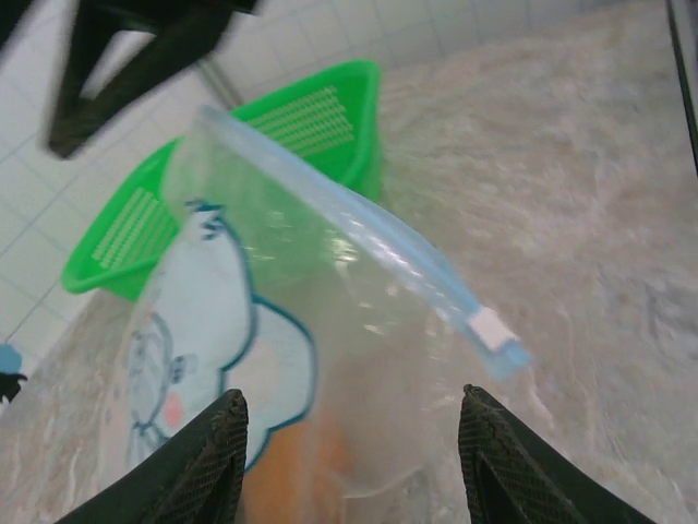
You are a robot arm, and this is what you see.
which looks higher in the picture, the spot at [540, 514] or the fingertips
In the picture, the fingertips appear higher than the spot at [540, 514].
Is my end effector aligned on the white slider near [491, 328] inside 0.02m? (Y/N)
N
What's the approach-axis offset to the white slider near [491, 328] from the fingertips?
Around 49mm to go.
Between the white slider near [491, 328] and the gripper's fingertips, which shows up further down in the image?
In the image, the gripper's fingertips appear further down.
